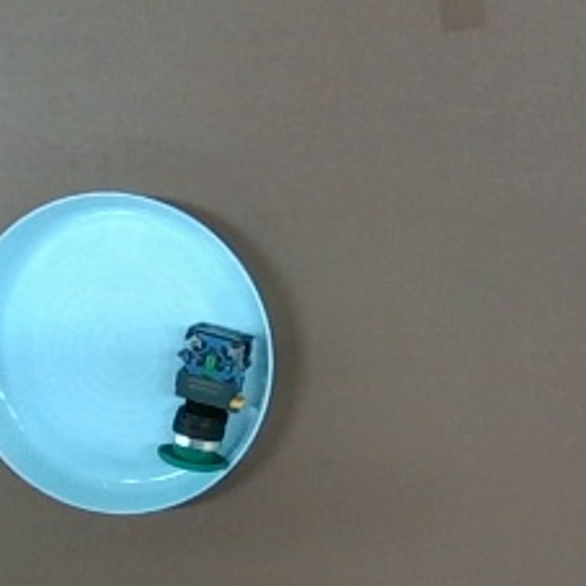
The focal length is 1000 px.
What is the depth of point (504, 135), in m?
0.542
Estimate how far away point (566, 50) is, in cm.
53.3
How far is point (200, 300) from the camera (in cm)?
57.1
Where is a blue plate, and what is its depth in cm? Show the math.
Position in the image: (86, 295)
Opposite edges: (116, 194), (116, 512)
Size in the image = 512 - 194 = 318 px
Actual size ≈ 18.3 cm
Distance = focal length * actual size / size in the image = 1000 * 18.3 / 318 = 57.5 cm
